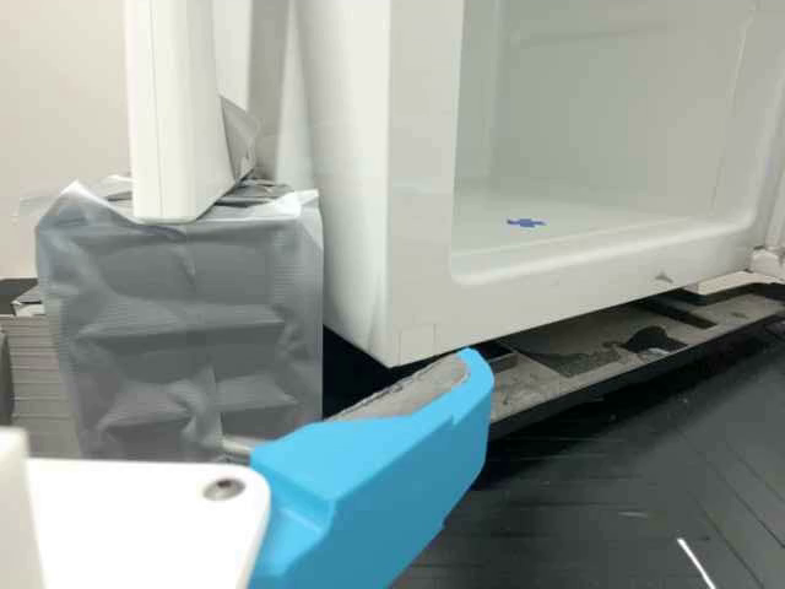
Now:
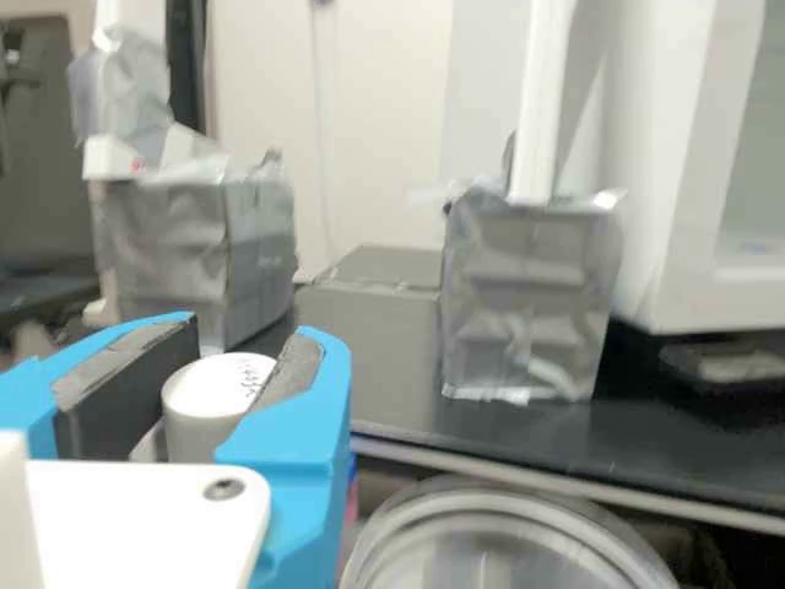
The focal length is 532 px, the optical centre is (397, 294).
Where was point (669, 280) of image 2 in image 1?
[397, 300]
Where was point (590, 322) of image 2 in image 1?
[301, 374]
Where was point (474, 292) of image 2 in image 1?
[111, 361]
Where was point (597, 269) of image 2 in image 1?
[294, 303]
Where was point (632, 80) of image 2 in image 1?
[321, 18]
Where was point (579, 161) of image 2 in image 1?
[290, 133]
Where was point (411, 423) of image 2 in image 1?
out of view
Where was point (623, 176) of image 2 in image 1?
[332, 157]
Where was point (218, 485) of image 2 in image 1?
on the gripper
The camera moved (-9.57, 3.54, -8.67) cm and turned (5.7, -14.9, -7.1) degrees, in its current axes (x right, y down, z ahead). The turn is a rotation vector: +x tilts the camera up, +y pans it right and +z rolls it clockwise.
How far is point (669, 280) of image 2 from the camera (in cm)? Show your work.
In image 1: (397, 300)
Lens distortion: small
With the camera's turn undone = (397, 300) rotated by (-5.7, 14.9, 7.1) degrees = (535, 363)
Disparity in x = 535 − 669 = -134 px
Pixels from centre = 535 − 397 = 138 px
Depth = (focal length × move right − pixels from centre × move ahead) ÷ disparity = (532 × (-9.57) − 138 × (-8.67)) ÷ (-134) = (-5091.24 − (-1196.46)) ÷ (-134) = -3894.78 ÷ (-134) = 29.1 cm
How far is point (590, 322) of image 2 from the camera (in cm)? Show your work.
In image 1: (301, 374)
Lens distortion: small
With the camera's turn undone = (301, 374) rotated by (-5.7, 14.9, 7.1) degrees = (427, 424)
Disparity in x = 427 − 590 = -163 px
Pixels from centre = 427 − 397 = 30 px
Depth = (focal length × move right − pixels from centre × move ahead) ÷ disparity = (532 × (-9.57) − 30 × (-8.67)) ÷ (-163) = (-5091.24 − (-260.1)) ÷ (-163) = -4831.14 ÷ (-163) = 29.6 cm
